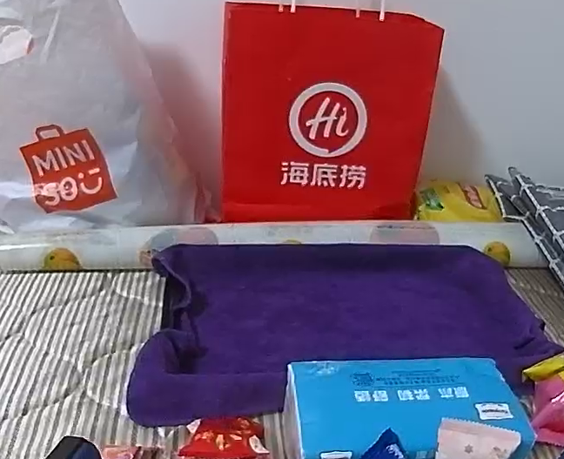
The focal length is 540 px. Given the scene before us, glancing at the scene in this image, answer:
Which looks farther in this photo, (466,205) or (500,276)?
(466,205)

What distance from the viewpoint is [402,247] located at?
1.868 ft

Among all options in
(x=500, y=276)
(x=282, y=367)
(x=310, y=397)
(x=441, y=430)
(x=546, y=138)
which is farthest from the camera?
(x=546, y=138)

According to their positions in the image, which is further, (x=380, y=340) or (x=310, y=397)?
(x=380, y=340)

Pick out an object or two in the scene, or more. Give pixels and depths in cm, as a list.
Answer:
- grey plastic bag [57,115]: 49.0 cm
- paper roll [74,250]: 53.2 cm
- red paper bag [331,115]: 57.2 cm
- striped bed cover [39,361]: 42.3 cm
- blue tissue pack [405,413]: 31.1 cm
- purple towel-lined tray [344,307]: 51.2 cm

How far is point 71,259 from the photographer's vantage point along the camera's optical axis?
535 mm

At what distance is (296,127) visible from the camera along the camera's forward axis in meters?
0.577

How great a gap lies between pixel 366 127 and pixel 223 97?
159mm

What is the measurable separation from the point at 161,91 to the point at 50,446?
0.451m

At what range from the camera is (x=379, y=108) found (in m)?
0.569

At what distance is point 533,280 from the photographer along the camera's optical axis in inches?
23.36

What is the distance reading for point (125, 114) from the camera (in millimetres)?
510

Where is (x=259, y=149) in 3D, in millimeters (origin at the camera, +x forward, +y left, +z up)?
(586, 25, 88)

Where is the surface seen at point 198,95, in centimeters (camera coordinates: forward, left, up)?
(65.9, 10.6, 17.0)

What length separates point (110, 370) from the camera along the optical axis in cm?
42.0

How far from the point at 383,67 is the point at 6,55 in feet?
1.247

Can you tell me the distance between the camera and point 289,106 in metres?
0.565

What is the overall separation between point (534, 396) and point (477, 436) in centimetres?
13.0
